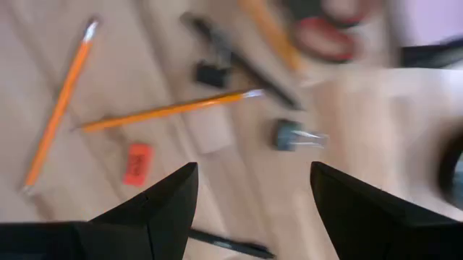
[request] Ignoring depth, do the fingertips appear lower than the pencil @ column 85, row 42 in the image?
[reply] Yes.
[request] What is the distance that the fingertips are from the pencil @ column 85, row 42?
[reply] 19.0 cm.
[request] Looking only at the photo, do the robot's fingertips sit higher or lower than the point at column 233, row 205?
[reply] Higher.
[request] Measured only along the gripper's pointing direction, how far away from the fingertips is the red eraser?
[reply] 11.3 cm.
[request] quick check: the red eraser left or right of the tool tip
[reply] Left.
